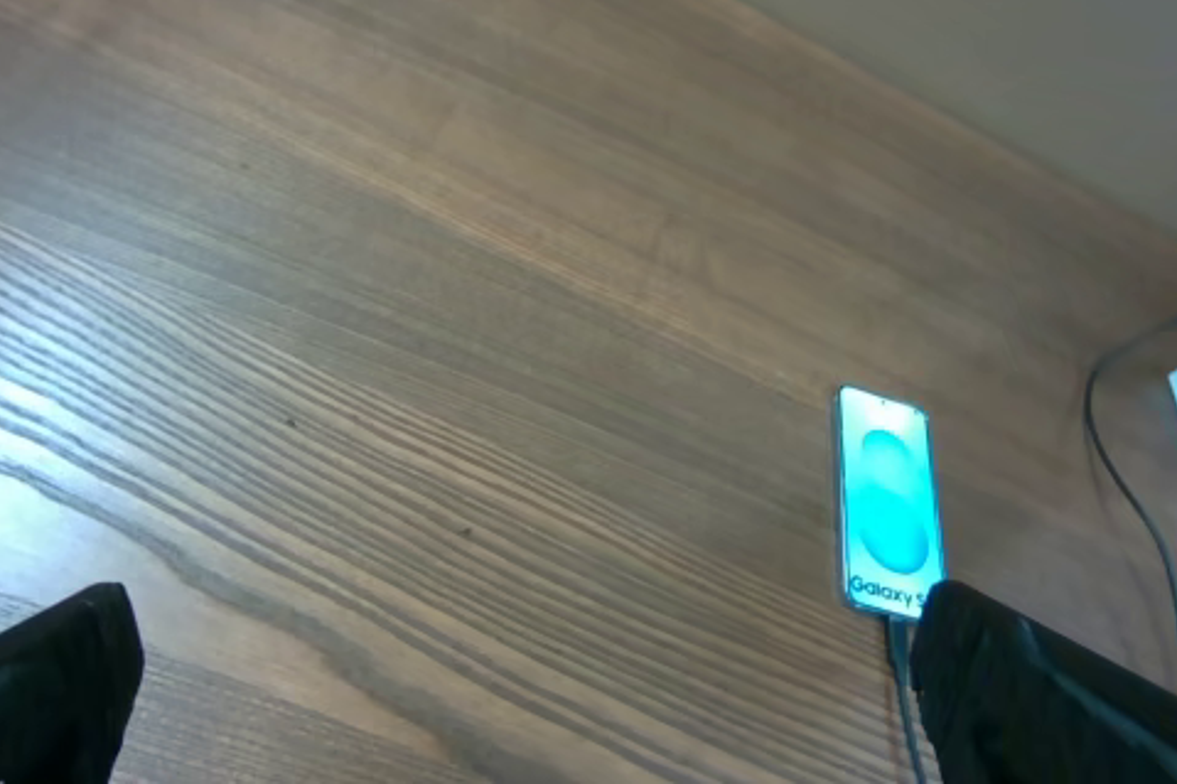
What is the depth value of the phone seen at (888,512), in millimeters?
489mm
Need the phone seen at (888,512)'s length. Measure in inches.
5.4in
